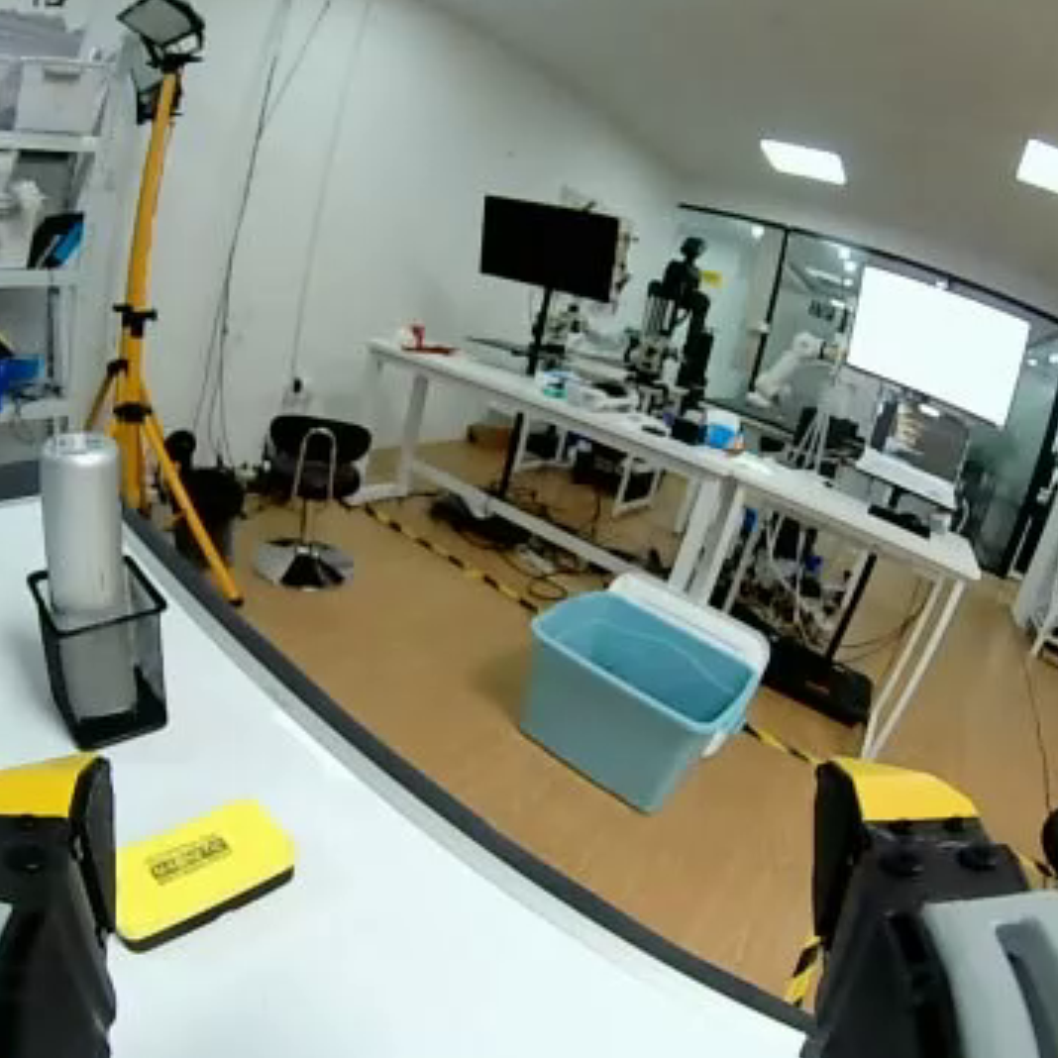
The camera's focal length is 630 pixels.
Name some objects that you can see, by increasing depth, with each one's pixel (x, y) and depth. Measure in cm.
- yellow whiteboard eraser: [170, 884], 24.0 cm
- black mesh pen holder: [105, 679], 32.8 cm
- white storage box: [54, 96], 124.9 cm
- white desk: [949, 563], 127.0 cm
- light blue plastic bin: [622, 693], 132.5 cm
- large white screen: [967, 355], 145.4 cm
- black monitor: [566, 251], 234.5 cm

